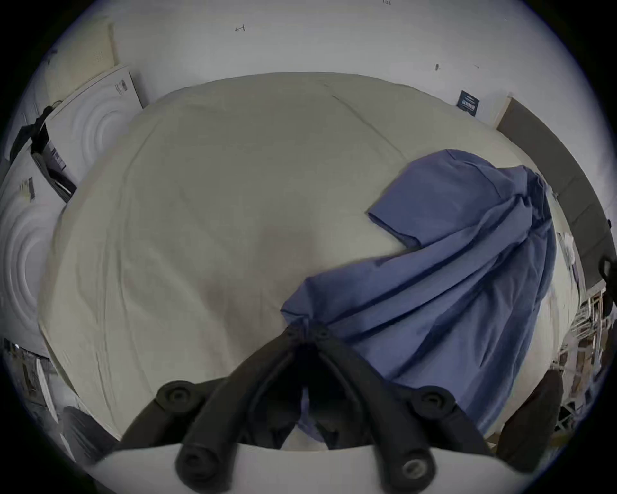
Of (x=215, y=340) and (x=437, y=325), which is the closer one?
(x=215, y=340)

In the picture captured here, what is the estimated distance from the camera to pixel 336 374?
0.064 m

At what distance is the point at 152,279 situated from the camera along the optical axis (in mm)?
124

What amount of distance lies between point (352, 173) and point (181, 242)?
0.185m

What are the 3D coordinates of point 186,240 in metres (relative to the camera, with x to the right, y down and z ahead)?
(-0.111, -0.006, 0.142)

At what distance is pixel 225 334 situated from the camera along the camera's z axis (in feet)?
0.362

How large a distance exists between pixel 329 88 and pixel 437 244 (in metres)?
0.464

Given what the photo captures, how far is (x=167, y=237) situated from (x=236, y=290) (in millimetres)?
96

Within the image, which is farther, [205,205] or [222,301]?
[205,205]

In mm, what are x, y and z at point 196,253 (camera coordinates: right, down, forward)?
(-96, 5, 136)

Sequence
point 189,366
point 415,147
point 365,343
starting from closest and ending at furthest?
point 189,366 → point 365,343 → point 415,147

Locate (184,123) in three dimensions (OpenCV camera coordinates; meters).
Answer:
(-0.256, -0.256, 0.261)

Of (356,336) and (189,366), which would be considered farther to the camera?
(356,336)

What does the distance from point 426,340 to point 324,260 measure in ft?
0.452

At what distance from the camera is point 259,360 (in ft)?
0.229

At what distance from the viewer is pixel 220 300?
12.1cm

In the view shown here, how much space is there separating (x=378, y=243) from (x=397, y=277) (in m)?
0.037

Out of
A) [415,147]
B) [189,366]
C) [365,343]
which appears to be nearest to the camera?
[189,366]

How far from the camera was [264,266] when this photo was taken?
13.3cm

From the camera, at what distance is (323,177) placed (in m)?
0.177

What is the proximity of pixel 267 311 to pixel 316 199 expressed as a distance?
0.343 ft

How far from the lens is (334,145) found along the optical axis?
205 millimetres

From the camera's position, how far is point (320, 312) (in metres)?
0.138
